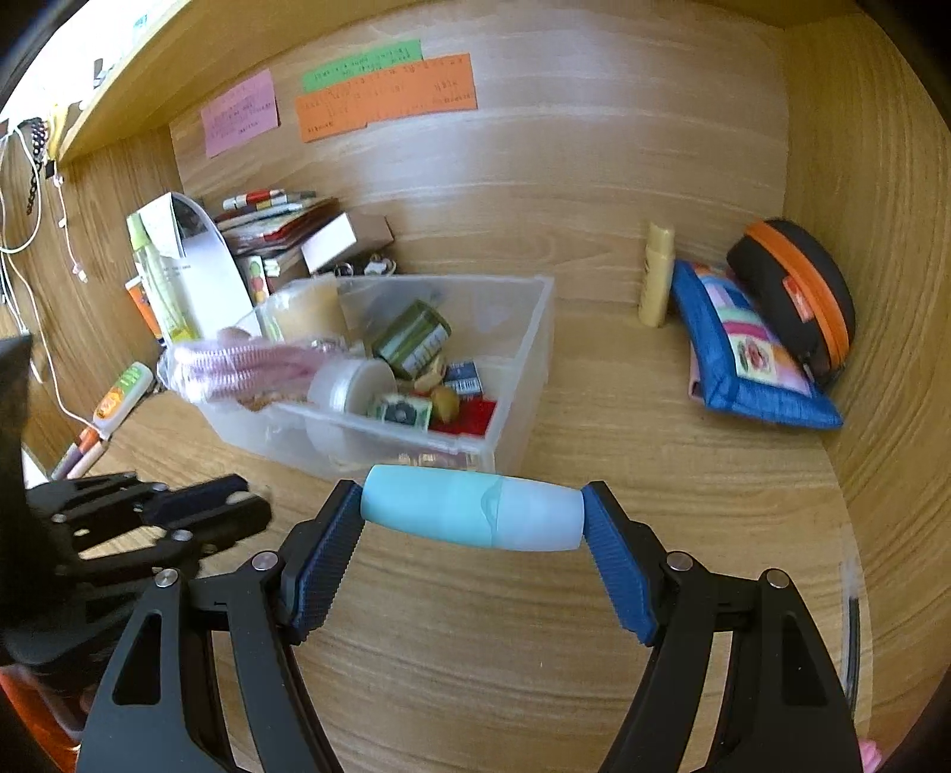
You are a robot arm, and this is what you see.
Operator: The location of the blue patchwork pouch near <749, 357>: how do I move the yellow tube near <657, 274> there, using the camera's left/right, up/down and forward/back?
1. right: 1.4 cm, then down: 8.5 cm, then back: 10.0 cm
2. right: 1.4 cm, then up: 8.5 cm, then back: 10.0 cm
Robot: 1
Operator: So in this shot, is the pink coiled bag near <250, 363> right or left of the yellow tube near <657, 274>?
1. right
2. left
Robot: 2
Operator: Is the light-blue cylindrical tube near <473, 509> narrow enough for the fingers, given they open to 3.5 cm?
1. No
2. Yes
Robot: 2
Operator: The bin near <523, 369> doesn't move. Which way, right or left, does the pink coiled bag near <250, 363> need to travel in the image to reach it?
1. left
2. right
Robot: 2
Operator: Assuming the yellow tube near <657, 274> stays put, should the light-blue cylindrical tube near <473, 509> be carried down or up in the picture to reach it?
1. down
2. up
Robot: 2
Operator: The light-blue cylindrical tube near <473, 509> stays put; if you carried the pink coiled bag near <250, 363> there, would you move it right or left across the image?
1. right
2. left
Robot: 1
Operator: To reach the green jar, does the blue patchwork pouch need to go left or right, judging by the image?
1. left
2. right
Robot: 1
Operator: If the robot picked up the light-blue cylindrical tube near <473, 509> and carried it over to the green jar, would it move up or down in the image?
1. up
2. down
Robot: 1
